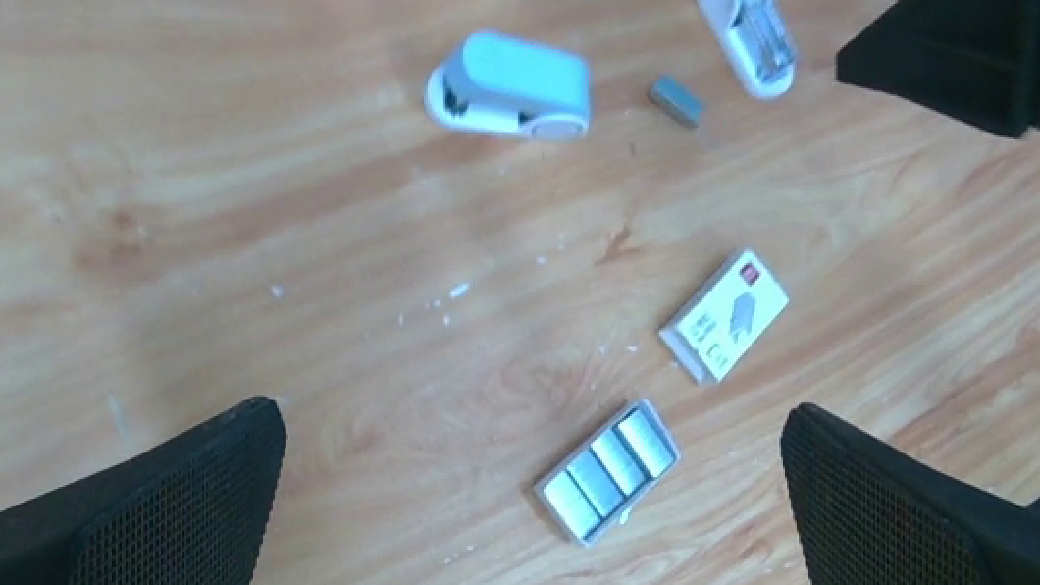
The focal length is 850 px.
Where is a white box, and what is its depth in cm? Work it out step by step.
Pixel: (740, 301)
Opposite edges: (681, 364), (770, 273)
Apparent span = √((770 − 681)² + (364 − 273)²) = 127 px
Physical span ≈ 5.8 cm
Distance from the camera = focal length × physical span / apparent span = 850 × 5.8 / 127 = 38.8 cm
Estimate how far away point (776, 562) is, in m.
0.373
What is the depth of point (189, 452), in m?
0.113
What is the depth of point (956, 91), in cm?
28.6
